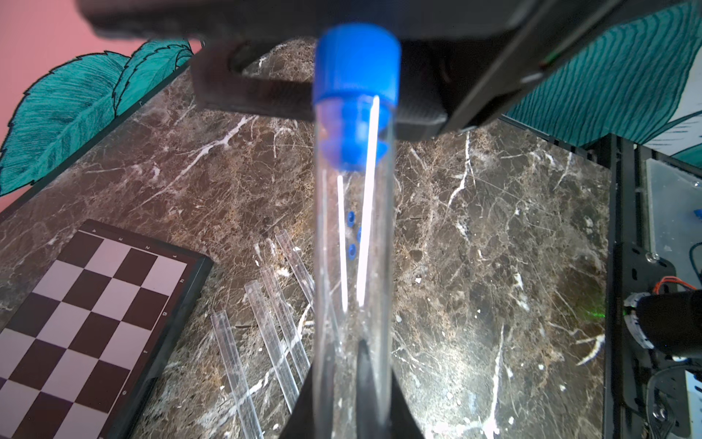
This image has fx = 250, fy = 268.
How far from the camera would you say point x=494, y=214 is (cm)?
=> 36.1
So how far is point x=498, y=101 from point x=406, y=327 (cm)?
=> 26.5
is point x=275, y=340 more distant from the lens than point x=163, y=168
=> nope
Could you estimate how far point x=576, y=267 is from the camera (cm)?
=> 33.7
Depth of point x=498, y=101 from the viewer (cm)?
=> 7.7
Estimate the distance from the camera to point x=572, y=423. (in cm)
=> 26.4
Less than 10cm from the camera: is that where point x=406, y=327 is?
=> nope
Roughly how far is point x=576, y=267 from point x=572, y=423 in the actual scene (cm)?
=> 17.4
